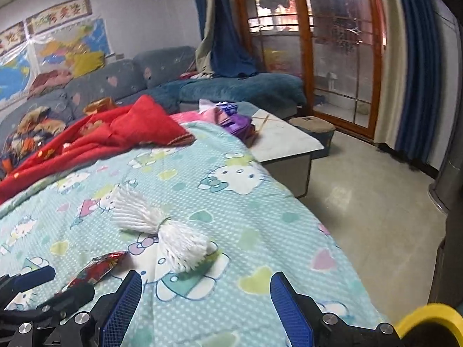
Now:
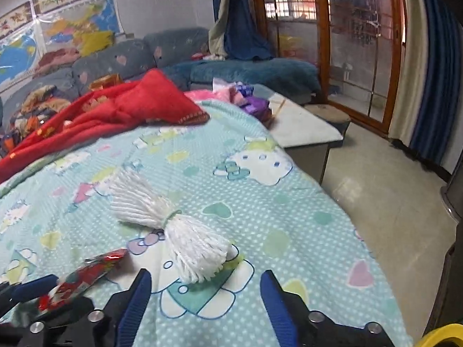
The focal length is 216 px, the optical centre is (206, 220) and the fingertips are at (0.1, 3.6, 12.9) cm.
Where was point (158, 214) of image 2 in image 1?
[153, 221]
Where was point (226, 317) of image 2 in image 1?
[209, 298]
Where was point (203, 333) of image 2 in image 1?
[190, 311]
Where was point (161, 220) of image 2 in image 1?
[155, 225]
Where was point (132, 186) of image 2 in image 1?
[130, 199]
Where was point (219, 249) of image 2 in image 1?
[201, 244]
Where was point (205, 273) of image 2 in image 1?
[191, 263]
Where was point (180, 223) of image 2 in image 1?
[170, 227]
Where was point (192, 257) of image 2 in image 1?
[180, 250]
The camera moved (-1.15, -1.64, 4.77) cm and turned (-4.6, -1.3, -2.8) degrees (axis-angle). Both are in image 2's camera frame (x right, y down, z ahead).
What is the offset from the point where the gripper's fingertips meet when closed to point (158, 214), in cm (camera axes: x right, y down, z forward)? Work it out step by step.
Match in image 1: (153, 221)
Lens distortion: small
With the camera's turn undone = (153, 221) rotated by (4.6, 1.3, 2.8) degrees = (158, 201)
Parallax in y = 201 − 214 = -13 px
Pixels from centre = 201 − 220 = -19 px
Depth = (focal length × move down − pixels from centre × move ahead) ÷ parallax = (216 × (-1.64) − (-19) × 4.77) ÷ (-13) = (-354.24 − (-90.63)) ÷ (-13) = -263.61 ÷ (-13) = 20.3 cm
Right of the camera = (x − centre x) × depth ÷ focal length = (158 − 206) × 20.3 ÷ 216 = -4.5 cm
Down from the camera = (y − centre y) × depth ÷ focal length = (214 − 220) × 20.3 ÷ 216 = -0.6 cm
Offset = (right, down, depth) − fingertips = (-4.5, -0.6, 20.3) − (0.1, 3.6, 12.9) = (-4.6, -4.2, 7.4) cm
Between the fingers? no
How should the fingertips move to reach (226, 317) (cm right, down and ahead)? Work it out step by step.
Match in image 1: (209, 298)
Lens distortion: too large to triangulate
Depth by eye ≈ 15.1 cm
Right of the camera ≈ 1.6 cm
Down from the camera ≈ 7.4 cm
Offset = (right, down, depth) − fingertips = (1.6, 7.4, 15.1) − (0.1, 3.6, 12.9) = (1.5, 3.8, 2.2) cm
Between the fingers? no
